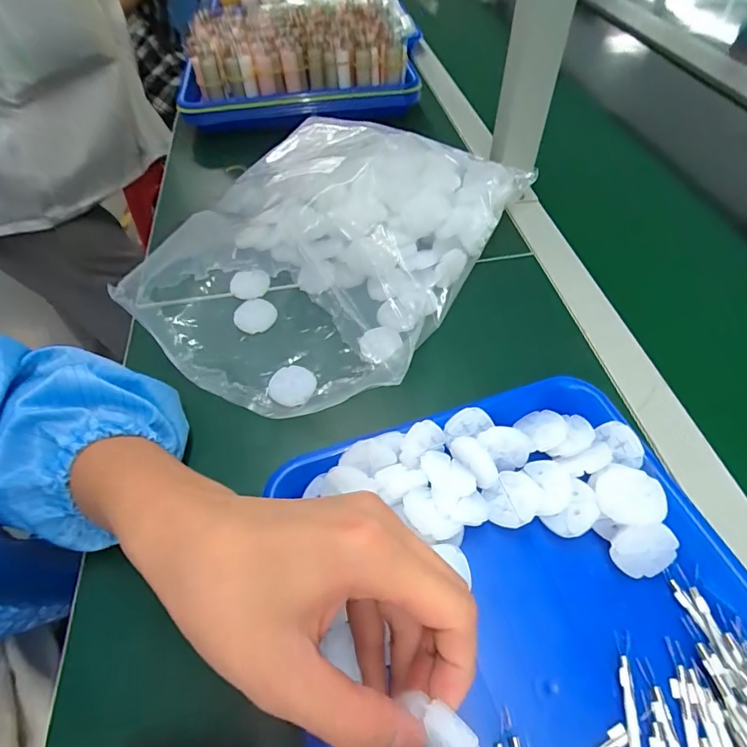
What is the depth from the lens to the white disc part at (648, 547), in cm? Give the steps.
Opposite edges: (608, 551), (677, 551)
Real size across the view ≈ 3.9 cm
Size in pixels = 677 − 608 = 69 px
Focal length ≈ 460 px
Depth = focal length × real size ÷ size in pixels = 460 × 3.9 ÷ 69 = 26.0 cm
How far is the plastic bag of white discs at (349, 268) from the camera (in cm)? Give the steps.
Opposite edges: (198, 387), (458, 148)
Real size across the view ≈ 32.4 cm
Size in pixels = √((458 − 198)² + (387 − 148)²) = 353 px
Depth = focal length × real size ÷ size in pixels = 460 × 32.4 ÷ 353 = 42.2 cm
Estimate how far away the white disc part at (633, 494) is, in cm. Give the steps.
Opposite edges: (595, 494), (665, 494)
Real size across the view ≈ 4.1 cm
Size in pixels = 665 − 595 = 70 px
Depth = focal length × real size ÷ size in pixels = 460 × 4.1 ÷ 70 = 26.9 cm
